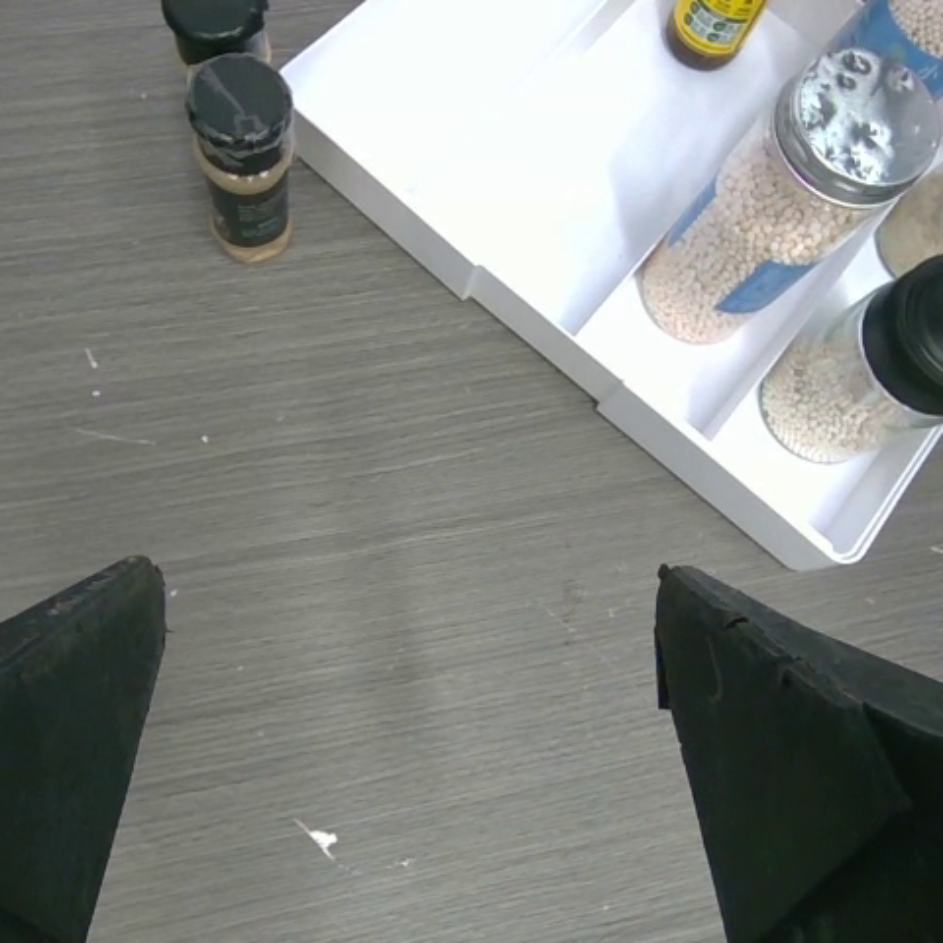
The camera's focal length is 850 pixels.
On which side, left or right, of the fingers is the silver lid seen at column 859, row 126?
The answer is right.
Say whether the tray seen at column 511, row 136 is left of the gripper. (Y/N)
N.
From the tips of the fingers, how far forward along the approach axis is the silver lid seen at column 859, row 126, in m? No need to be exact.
The silver lid seen at column 859, row 126: 0.20 meters.
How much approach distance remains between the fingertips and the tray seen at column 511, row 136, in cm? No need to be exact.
I'd say 35 centimeters.
